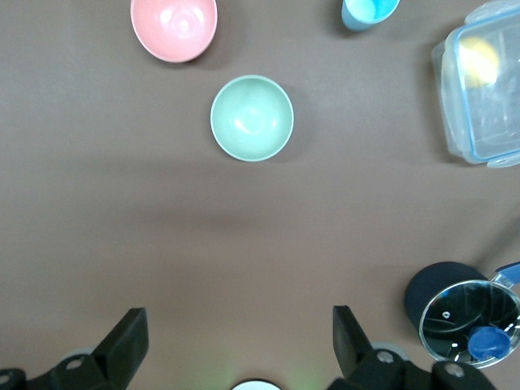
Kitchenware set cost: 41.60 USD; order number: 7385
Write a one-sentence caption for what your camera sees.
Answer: Bowls, a cup, a clear container and a dark vessel with a handle sit spread out on a plain surface in front of a black gripper.
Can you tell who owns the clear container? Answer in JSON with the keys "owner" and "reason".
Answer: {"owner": null, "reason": "can't tell who owns it from a photo"}
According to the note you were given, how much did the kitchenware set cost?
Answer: 41.60 USD
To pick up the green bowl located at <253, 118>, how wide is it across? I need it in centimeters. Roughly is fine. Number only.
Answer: 14
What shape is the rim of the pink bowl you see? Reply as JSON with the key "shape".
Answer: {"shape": "round"}
